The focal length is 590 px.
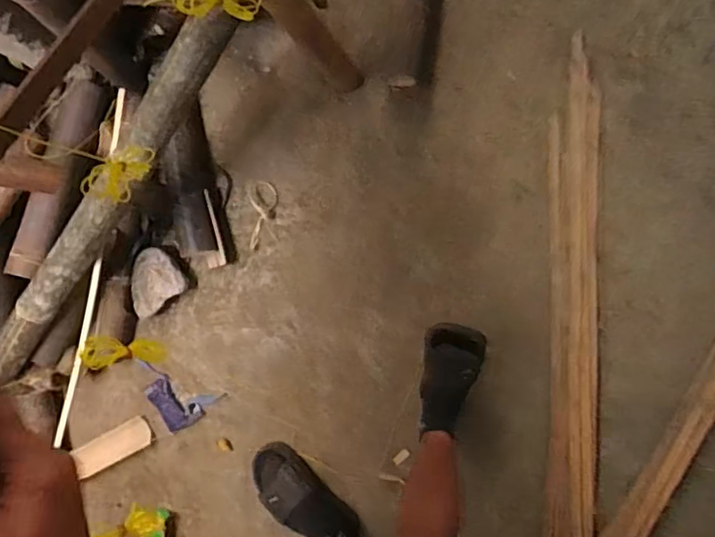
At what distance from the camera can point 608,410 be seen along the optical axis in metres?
1.300

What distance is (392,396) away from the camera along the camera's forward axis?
1238 millimetres

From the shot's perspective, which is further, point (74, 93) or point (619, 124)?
point (619, 124)

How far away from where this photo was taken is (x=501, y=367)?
1.299 m

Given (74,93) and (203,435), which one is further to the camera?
(203,435)

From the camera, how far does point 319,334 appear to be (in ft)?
4.050

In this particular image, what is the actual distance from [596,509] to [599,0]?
97.7 centimetres

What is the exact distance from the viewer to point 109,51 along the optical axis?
120.1 cm

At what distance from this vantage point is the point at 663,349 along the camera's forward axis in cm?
122.5

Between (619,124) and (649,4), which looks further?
(619,124)

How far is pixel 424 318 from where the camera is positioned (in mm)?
1231

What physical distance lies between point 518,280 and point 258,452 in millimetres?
652

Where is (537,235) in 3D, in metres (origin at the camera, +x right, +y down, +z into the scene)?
(0.365, -0.068, 1.204)

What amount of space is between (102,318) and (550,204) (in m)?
0.947

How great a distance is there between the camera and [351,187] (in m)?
1.222

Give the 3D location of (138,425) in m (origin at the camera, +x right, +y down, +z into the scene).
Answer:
(-0.473, 0.340, 1.279)

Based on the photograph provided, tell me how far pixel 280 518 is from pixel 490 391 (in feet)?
1.723

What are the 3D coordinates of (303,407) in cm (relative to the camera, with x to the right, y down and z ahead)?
(-11.4, 29.4, 125.6)

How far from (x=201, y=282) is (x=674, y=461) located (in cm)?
100.0

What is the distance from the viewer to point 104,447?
1.276m

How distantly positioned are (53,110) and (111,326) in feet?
1.459
